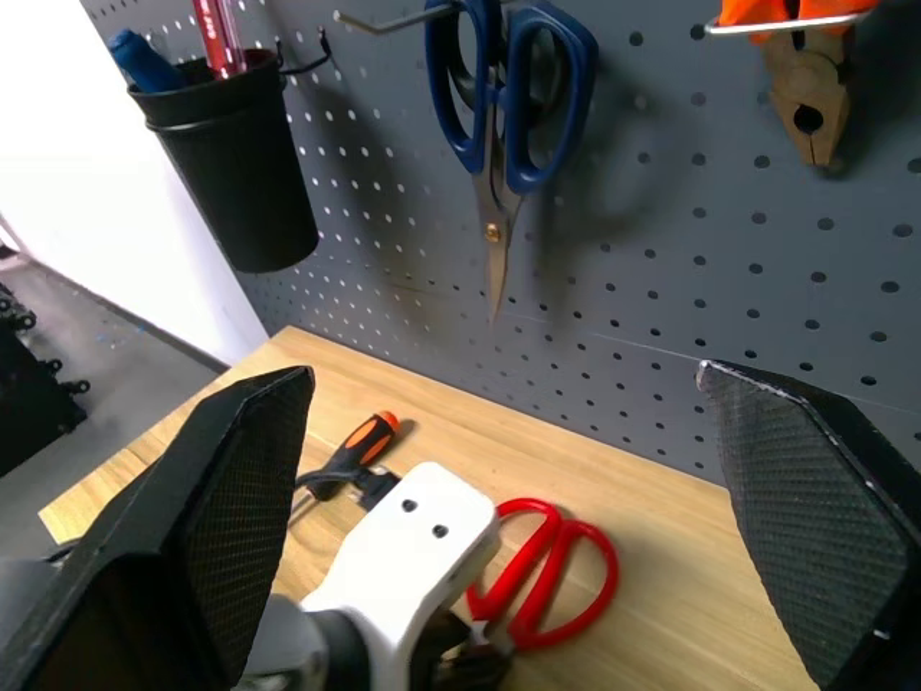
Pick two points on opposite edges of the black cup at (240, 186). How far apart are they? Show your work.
True span ≈ 13.4 cm
Opposite edges: (198, 60), (268, 271)
Span in pixels = √((268 − 198)² + (271 − 60)²) = 222 px
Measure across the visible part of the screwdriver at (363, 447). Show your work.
True span ≈ 8.5 cm
Opposite edges: (310, 492), (397, 419)
Span in pixels = √((397 − 310)² + (492 − 419)²) = 114 px
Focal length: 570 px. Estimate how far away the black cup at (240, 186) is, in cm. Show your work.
Distance = focal length × true span / span in pixels = 570 × 13.4 / 222 = 34.4 cm
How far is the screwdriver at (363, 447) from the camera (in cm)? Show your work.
Distance = focal length × true span / span in pixels = 570 × 8.5 / 114 = 42.5 cm
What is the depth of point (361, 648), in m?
0.203
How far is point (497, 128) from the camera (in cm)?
25.2
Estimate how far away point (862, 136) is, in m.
0.191
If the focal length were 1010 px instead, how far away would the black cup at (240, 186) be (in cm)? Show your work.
Distance = focal length × true span / span in pixels = 1010 × 13.4 / 222 = 61.0 cm
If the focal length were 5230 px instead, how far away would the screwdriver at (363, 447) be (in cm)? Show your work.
Distance = focal length × true span / span in pixels = 5230 × 8.5 / 114 = 390.0 cm
